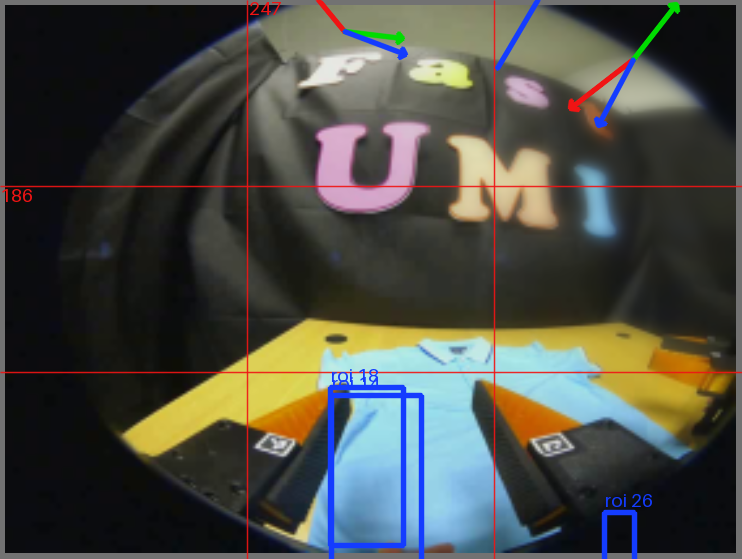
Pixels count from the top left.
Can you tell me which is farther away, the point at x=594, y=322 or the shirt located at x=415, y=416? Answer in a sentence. Between the point at x=594, y=322 and the shirt located at x=415, y=416, the object deeper in the scene is the point at x=594, y=322.
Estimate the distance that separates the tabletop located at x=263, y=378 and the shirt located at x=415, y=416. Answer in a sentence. The distance separating the tabletop located at x=263, y=378 and the shirt located at x=415, y=416 is roughly 245 millimetres.
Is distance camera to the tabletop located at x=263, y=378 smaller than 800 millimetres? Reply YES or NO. YES.
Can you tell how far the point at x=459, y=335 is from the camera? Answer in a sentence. The picture puts the point at x=459, y=335 at a depth of 582 millimetres.
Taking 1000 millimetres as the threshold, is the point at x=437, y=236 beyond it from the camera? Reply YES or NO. NO.
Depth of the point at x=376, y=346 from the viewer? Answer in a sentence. The distance between the lens and the point at x=376, y=346 is 518 millimetres.
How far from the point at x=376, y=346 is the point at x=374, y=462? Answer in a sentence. The distance of the point at x=374, y=462 from the point at x=376, y=346 is about 347 millimetres.
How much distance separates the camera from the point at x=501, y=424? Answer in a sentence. In camera coordinates, the point at x=501, y=424 has a depth of 79 millimetres.
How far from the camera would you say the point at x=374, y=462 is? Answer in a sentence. Along the camera's viewing axis, the point at x=374, y=462 is 173 millimetres out.
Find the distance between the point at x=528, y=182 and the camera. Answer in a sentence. Relative to the camera, the point at x=528, y=182 sits at a depth of 526 millimetres.
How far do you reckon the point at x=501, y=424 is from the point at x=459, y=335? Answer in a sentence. In the real scene, the point at x=501, y=424 and the point at x=459, y=335 are separated by 539 millimetres, point to point.
